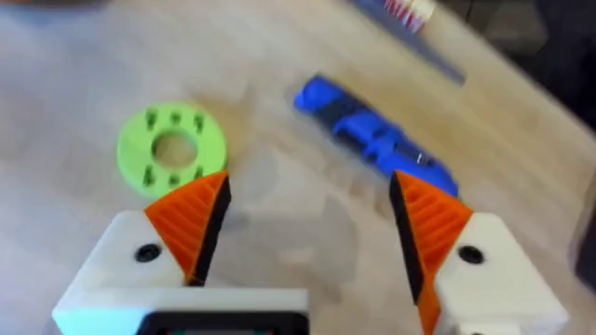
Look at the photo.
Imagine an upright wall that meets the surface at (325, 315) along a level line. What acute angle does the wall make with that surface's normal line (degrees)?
0
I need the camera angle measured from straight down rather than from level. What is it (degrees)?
22
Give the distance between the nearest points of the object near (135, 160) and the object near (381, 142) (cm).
8
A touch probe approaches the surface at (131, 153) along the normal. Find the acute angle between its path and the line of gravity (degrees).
7
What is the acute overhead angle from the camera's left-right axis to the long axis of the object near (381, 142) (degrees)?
33
